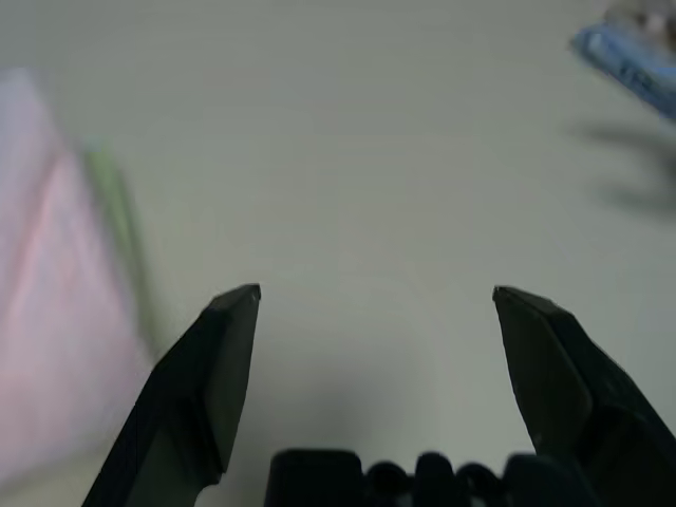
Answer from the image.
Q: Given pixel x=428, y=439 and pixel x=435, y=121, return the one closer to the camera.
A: Pixel x=428, y=439.
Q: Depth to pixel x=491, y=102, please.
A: 0.438 m.
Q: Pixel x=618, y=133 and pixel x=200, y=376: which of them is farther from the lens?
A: Pixel x=618, y=133.
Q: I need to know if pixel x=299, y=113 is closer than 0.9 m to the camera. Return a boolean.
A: True
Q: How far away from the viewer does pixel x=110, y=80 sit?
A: 0.411 m.
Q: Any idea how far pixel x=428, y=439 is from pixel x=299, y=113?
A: 0.309 m.
